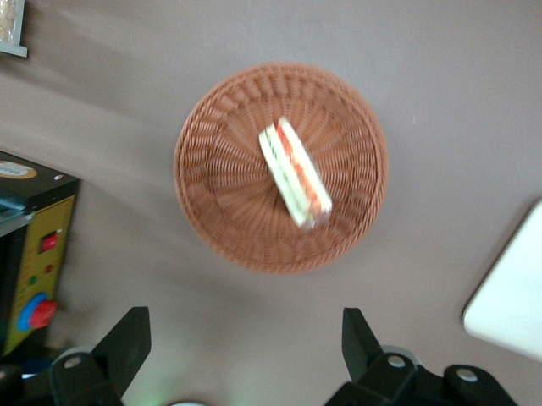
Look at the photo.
- Is the round reddish-brown wicker basket at 220,186 more remote from the camera than the spot at 522,364? Yes or no?
- no
- Range to the cream tray at 512,296? In centimetres, please.
- 56.2 centimetres
- Where along the depth axis is the sandwich at 294,173, counting from the camera? In centimetres, please.
- 40.8 centimetres
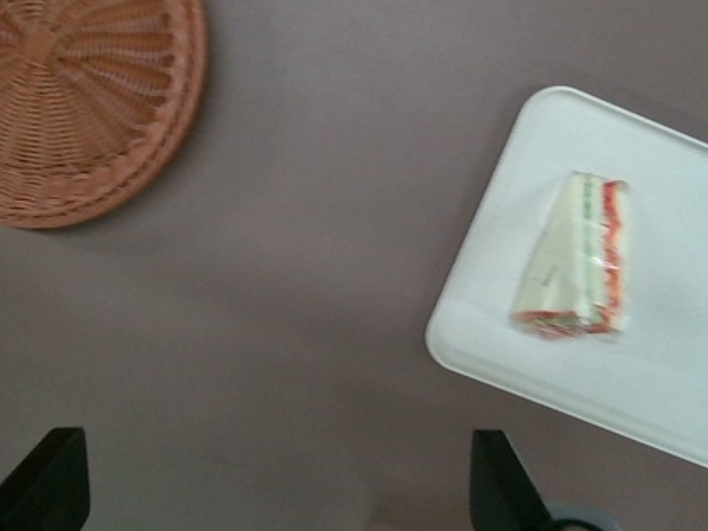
- Range to the empty basket at 22,26? In centimetres, please.
- 52.3 centimetres
- Where along the depth axis is the spot at 144,110, counting from the camera? In centimetres, please.
- 53.7 centimetres
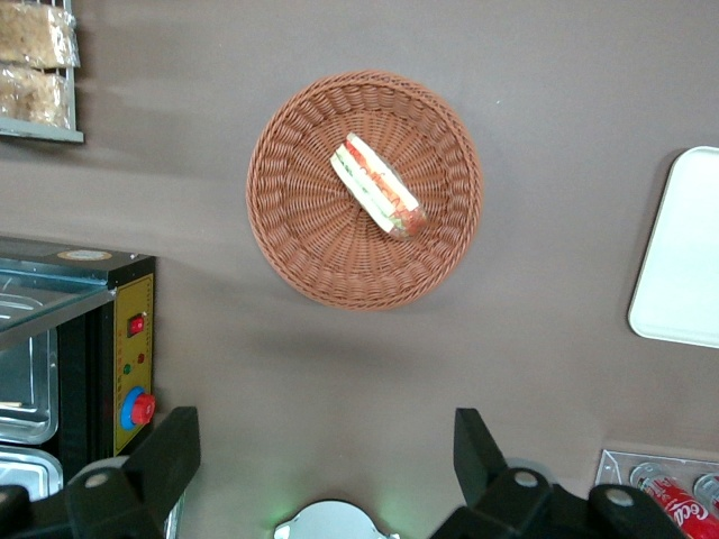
- Range to the sandwich at 376,186? In centimetres, please.
- 49.5 centimetres
- Where along the depth axis is the basket at 293,230, counting from the camera? In centimetres, please.
- 59.3 centimetres
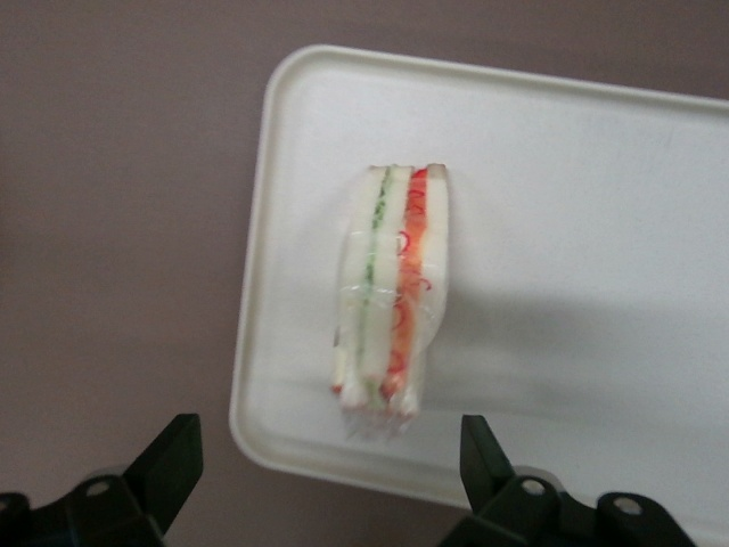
- Range to the cream tray at 591,228? In centimetres, please.
- 26.0 centimetres
- Where along the depth axis is the sandwich at 392,291, counting from the camera? In centimetres, please.
- 20.8 centimetres
